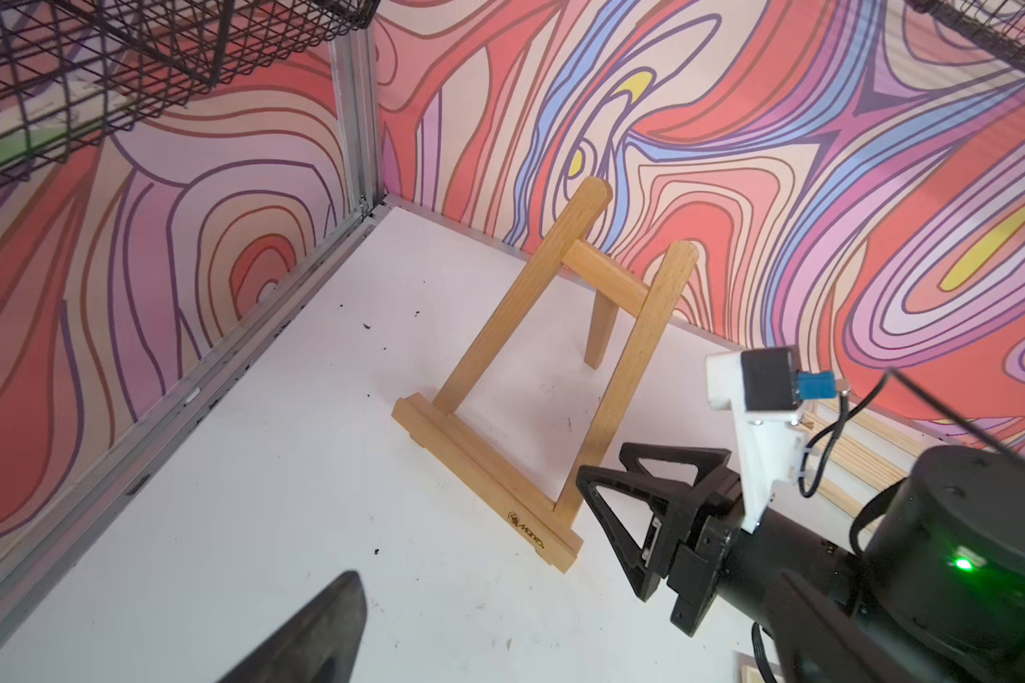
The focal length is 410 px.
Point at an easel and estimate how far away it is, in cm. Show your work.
Pixel: (540, 518)
Endpoints: (476, 492), (688, 241)
Span in the image = √((688 - 476)² + (492 - 241)²) = 329 px
Actual span ≈ 24.2 cm
Depth = focal length × actual span / span in the image = 410 × 24.2 / 329 = 30.2 cm
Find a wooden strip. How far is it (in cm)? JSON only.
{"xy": [593, 193], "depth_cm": 26.5}
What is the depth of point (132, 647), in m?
0.269
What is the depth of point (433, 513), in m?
0.365
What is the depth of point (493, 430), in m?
0.425
